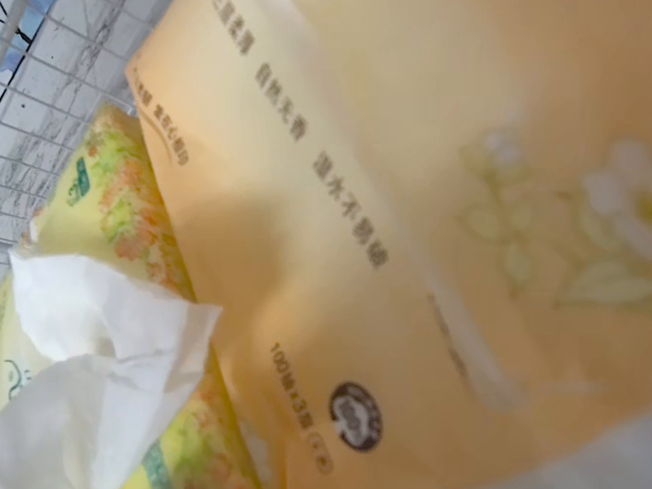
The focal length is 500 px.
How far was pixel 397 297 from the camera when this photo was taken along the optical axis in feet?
0.267

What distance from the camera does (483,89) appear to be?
7.5cm

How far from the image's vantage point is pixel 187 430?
0.310 ft

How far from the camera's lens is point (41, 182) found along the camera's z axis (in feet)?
0.940

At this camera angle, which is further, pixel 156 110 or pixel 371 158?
pixel 156 110

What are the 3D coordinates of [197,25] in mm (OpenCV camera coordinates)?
(-28, -44, 109)

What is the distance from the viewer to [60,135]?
0.917 ft

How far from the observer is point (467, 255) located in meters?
0.075

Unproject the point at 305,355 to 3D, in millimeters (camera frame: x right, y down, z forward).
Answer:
(-4, 19, 90)

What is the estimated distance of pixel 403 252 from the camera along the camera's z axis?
8.1cm

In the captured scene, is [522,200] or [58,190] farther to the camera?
[58,190]

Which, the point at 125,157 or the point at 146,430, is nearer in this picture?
the point at 146,430

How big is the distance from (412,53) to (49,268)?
0.300 feet

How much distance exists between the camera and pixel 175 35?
0.372ft

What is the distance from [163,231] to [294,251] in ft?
0.126

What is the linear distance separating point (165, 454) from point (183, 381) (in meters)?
0.016

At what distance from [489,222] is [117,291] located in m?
0.072

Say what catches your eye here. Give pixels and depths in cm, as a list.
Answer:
- peach pack (449, 205): 7.7 cm
- yellow-green tissue pack (179, 475): 9.3 cm
